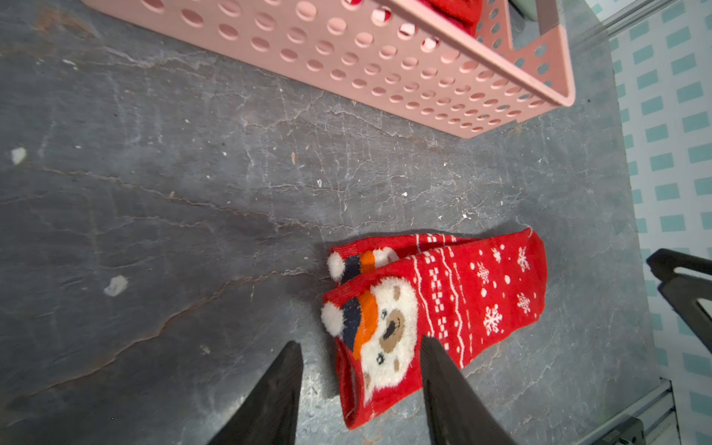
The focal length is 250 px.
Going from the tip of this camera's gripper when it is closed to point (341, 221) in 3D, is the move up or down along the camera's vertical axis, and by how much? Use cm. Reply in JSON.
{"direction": "up", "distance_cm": 4.7}

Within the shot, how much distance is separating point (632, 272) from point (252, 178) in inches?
25.49

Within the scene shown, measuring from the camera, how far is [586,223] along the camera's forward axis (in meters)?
0.371

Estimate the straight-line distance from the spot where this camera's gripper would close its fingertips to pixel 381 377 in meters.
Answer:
0.060

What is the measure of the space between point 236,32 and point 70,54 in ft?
0.230

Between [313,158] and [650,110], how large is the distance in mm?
791

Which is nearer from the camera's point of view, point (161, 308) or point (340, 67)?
point (161, 308)

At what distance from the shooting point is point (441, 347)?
8.6 cm

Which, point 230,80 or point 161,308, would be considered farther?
point 230,80

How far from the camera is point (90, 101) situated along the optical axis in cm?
11.0

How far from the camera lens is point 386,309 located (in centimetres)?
14.5

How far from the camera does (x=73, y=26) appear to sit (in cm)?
11.0

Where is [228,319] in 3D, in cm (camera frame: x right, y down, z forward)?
(-6.6, 4.9, 12.6)

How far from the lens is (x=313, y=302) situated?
0.149 metres

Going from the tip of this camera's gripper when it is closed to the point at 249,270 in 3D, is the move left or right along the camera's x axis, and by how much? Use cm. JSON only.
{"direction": "left", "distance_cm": 5.9}

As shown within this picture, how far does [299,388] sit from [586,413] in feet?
1.260

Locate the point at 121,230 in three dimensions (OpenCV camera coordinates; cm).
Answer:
(-10.5, 0.6, 11.0)

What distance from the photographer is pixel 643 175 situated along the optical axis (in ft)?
1.757

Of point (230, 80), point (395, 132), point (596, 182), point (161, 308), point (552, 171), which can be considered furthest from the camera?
point (596, 182)

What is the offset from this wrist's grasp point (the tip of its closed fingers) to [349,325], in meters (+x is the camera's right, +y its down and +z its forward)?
(-0.006, 0.004, 0.037)

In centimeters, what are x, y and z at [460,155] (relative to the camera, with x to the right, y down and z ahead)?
(9.7, -5.4, 23.9)

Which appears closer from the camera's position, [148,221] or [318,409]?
[148,221]

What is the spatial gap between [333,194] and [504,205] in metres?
0.200

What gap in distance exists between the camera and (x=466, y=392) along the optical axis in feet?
0.224

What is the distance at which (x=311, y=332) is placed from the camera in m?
0.146

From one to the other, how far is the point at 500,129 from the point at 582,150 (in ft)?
0.774

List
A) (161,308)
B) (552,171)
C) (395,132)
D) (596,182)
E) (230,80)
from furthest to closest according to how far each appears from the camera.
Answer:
(596,182), (552,171), (395,132), (230,80), (161,308)
